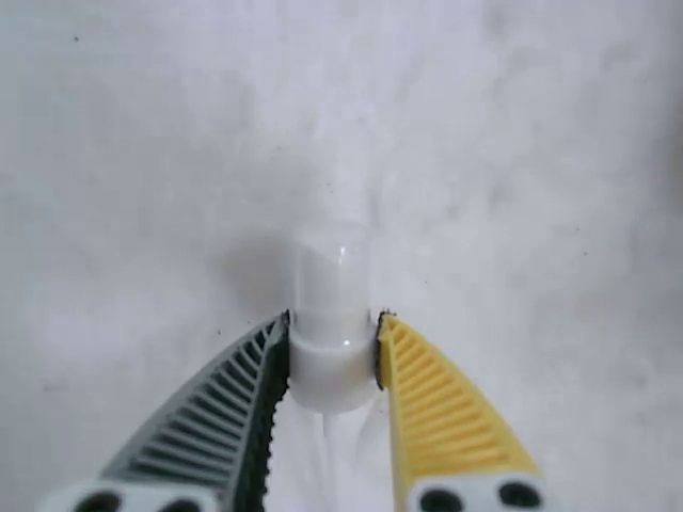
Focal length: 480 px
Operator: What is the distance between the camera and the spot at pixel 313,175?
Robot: It's 142mm away.
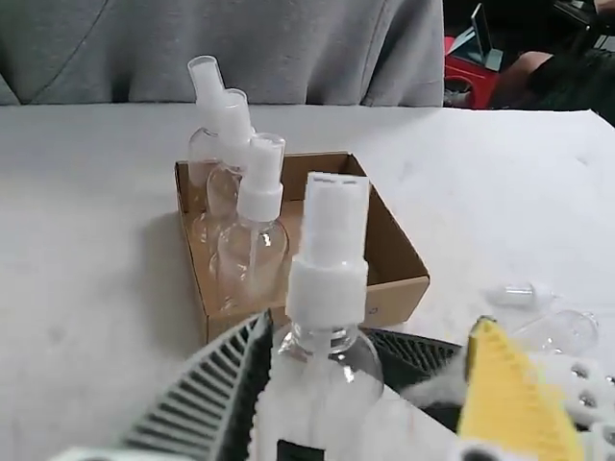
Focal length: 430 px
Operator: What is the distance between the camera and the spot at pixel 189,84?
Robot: It's 485mm away.
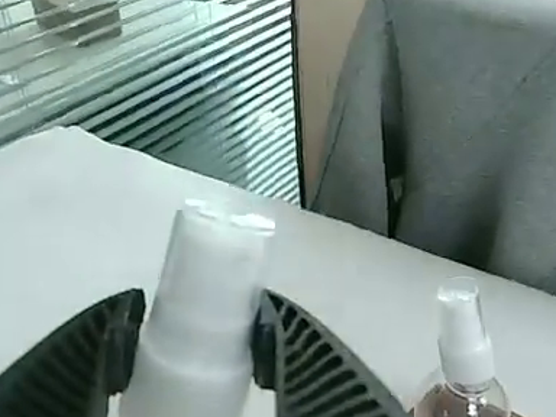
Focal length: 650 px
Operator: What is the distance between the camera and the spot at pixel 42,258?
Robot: It's 577mm away.
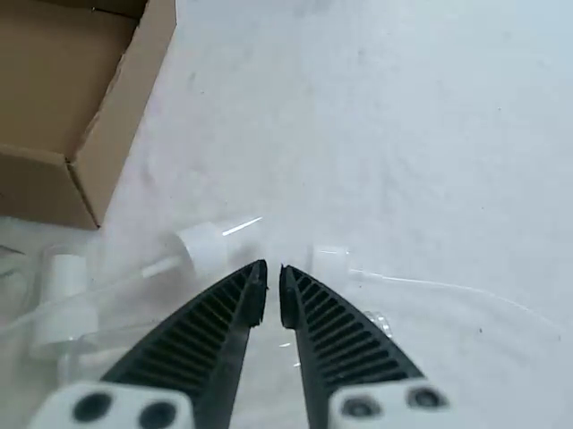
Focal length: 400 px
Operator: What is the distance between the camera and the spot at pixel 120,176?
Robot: It's 232mm away.
